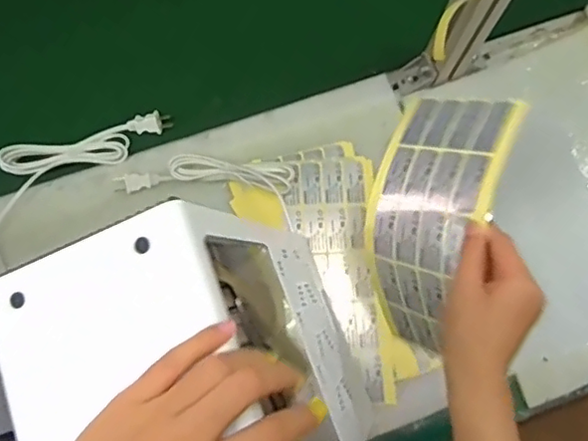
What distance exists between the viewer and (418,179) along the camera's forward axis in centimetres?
54.1

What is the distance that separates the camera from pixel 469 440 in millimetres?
441

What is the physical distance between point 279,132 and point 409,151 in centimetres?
21.0

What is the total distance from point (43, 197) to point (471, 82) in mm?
542

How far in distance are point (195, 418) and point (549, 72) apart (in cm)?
65.2

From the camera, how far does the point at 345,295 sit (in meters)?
0.699

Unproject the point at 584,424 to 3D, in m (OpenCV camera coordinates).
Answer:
(0.665, 0.462, 1.407)

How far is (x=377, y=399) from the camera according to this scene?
2.148ft

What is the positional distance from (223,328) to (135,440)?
0.067 metres

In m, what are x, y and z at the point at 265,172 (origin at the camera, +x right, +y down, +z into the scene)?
(-0.034, -0.058, 0.692)

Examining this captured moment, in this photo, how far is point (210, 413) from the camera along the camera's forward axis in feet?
0.956

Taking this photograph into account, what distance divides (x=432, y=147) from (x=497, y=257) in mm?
124

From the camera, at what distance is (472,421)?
1.460ft

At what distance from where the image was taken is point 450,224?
51.2 centimetres

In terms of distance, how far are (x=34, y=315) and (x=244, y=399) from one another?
0.143 metres

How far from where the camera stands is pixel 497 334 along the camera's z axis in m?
0.449

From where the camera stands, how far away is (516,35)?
76.4 cm

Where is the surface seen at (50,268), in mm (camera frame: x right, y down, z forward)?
(-144, 27, 350)
